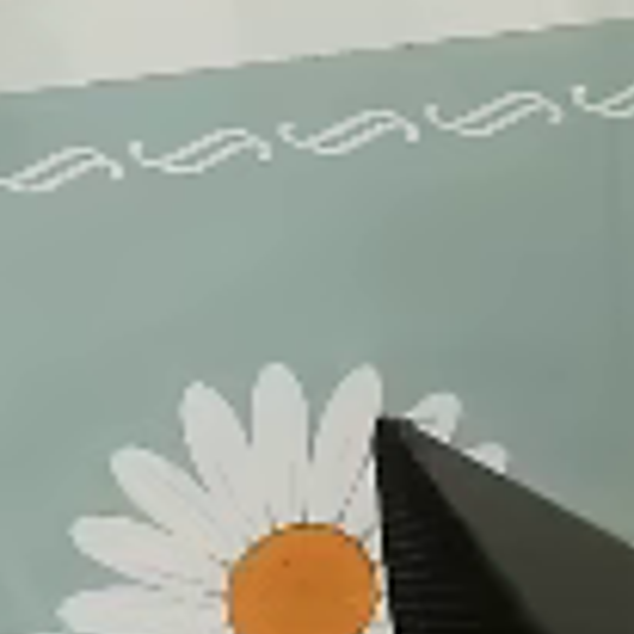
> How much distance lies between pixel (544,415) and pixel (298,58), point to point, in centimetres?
Pixel (298,58) lies at a distance from pixel (544,415) of about 11 cm.
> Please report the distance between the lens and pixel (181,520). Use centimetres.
Pixel (181,520) appears at a camera distance of 36 cm.
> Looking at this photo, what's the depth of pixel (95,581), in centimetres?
The distance from the camera to pixel (95,581) is 36 cm.
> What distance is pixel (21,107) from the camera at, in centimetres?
Pixel (21,107) appears at a camera distance of 32 cm.
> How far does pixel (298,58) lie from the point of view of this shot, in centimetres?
Pixel (298,58) lies at roughly 34 cm from the camera.
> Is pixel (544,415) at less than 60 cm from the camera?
Yes.
